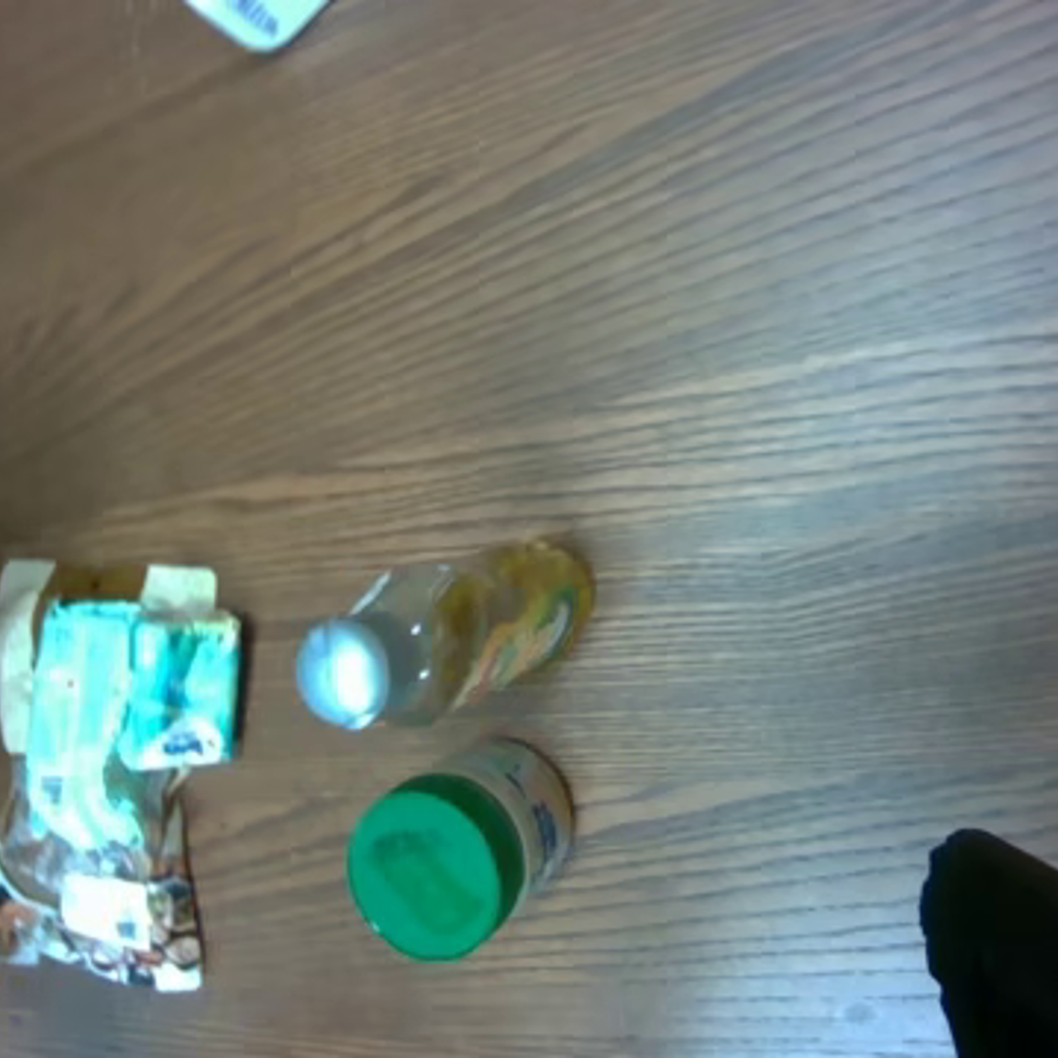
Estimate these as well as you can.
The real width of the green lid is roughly 69 millimetres.
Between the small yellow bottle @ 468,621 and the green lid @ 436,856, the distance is 105 millimetres.
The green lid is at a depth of 352 millimetres.
